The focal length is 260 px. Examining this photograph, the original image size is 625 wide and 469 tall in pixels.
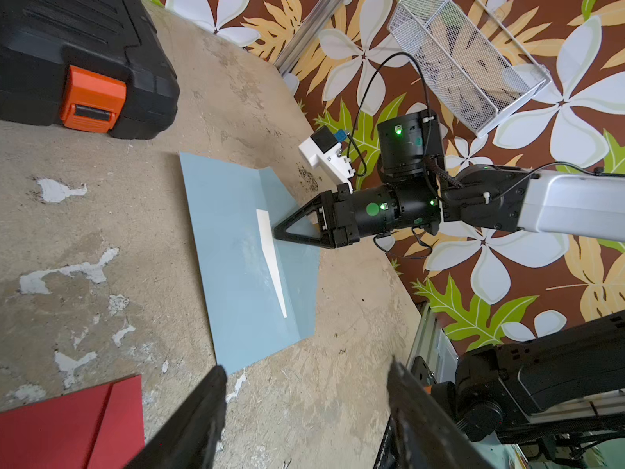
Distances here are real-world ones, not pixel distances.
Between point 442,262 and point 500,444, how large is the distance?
0.388 metres

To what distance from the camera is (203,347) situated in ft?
0.769

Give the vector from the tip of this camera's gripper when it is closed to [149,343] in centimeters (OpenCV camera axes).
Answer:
(-12.8, 3.1, 11.1)

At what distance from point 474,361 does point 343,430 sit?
0.677 feet

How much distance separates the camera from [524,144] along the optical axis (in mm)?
520

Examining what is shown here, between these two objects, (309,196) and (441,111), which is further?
(441,111)

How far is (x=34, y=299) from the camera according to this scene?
17.2 centimetres

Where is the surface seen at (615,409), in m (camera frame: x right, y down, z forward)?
(0.578, 0.311, 0.507)

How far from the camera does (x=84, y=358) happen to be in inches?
6.94

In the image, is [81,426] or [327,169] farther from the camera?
[327,169]

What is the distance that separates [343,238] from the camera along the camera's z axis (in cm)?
30.0

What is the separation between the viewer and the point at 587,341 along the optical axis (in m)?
0.293

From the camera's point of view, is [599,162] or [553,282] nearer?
[599,162]

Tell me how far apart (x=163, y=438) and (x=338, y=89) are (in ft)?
2.536

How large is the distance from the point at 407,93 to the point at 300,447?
664 millimetres

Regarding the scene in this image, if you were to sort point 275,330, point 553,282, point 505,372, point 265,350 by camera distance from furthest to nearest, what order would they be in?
point 553,282 → point 505,372 → point 275,330 → point 265,350

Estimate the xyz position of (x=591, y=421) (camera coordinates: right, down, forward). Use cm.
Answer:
(54.6, 34.2, 52.2)

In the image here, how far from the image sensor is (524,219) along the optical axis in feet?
0.869

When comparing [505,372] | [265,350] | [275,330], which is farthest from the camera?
[505,372]

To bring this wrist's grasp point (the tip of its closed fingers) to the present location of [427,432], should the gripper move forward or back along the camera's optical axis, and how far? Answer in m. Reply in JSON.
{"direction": "back", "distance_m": 0.027}

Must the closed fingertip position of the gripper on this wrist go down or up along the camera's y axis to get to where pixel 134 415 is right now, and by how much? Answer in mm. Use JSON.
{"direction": "down", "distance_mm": 66}

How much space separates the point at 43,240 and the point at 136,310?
0.078m

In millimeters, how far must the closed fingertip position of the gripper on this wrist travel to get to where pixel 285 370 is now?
212

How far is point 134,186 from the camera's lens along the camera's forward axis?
0.839ft

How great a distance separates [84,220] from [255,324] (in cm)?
17.5

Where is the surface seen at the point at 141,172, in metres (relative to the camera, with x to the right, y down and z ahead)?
(-0.176, -0.060, 0.269)

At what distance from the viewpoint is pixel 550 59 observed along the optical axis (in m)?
0.478
